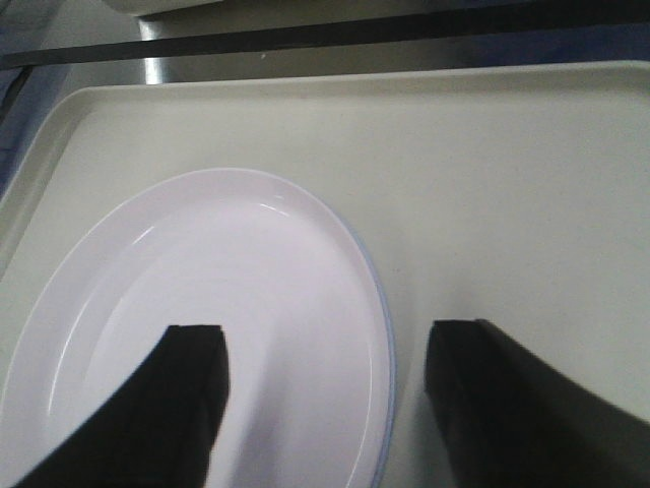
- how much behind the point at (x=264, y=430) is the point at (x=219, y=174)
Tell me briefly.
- Close to 4.8 centimeters.
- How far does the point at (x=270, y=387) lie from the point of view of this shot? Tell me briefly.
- 20.1 centimeters.
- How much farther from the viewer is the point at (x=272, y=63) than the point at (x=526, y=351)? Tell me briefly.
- Around 19.9 centimeters, I think.
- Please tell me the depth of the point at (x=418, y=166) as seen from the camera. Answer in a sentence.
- Its depth is about 21.7 centimeters.
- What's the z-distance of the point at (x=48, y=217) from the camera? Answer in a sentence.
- It's roughly 33.3 centimeters from the lens.
